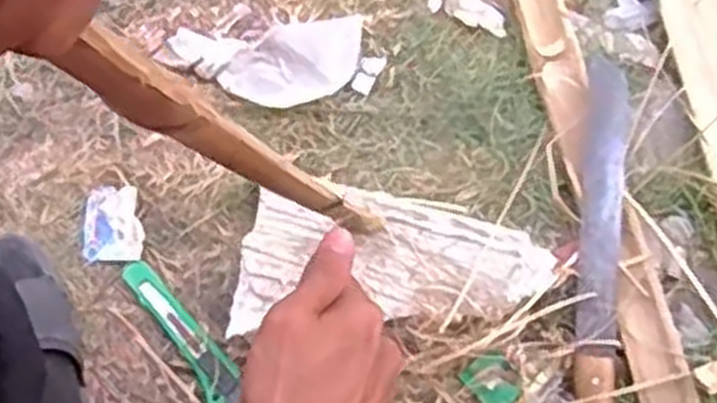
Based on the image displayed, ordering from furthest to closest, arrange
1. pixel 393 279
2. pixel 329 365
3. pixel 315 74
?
1. pixel 315 74
2. pixel 393 279
3. pixel 329 365

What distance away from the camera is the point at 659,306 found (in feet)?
2.336

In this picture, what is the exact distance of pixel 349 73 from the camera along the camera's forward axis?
0.789 m

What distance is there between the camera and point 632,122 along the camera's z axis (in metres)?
0.753

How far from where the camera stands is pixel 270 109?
782 millimetres

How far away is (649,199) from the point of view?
753 millimetres

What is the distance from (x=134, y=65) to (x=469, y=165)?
557 mm

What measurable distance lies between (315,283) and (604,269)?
34.1 cm

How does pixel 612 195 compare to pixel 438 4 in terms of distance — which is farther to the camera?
pixel 438 4

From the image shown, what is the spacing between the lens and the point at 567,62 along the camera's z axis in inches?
30.90

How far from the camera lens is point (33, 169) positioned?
782 mm

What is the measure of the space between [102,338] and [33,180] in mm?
149

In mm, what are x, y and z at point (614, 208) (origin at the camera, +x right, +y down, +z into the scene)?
(196, 5, 732)

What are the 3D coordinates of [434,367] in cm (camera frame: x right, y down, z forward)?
(5.7, 12.4, 70.7)

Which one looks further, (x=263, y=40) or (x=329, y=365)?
(x=263, y=40)

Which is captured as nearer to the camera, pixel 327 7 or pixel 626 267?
pixel 626 267

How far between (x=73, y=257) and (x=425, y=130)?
0.999ft

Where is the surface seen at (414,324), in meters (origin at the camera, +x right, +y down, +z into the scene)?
(0.040, 0.087, 0.676)

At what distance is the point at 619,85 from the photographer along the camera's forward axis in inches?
30.02

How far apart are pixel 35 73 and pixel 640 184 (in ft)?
1.697

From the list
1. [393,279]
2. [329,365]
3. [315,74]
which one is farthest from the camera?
[315,74]

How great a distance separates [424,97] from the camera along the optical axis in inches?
31.06

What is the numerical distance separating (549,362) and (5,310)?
398 mm
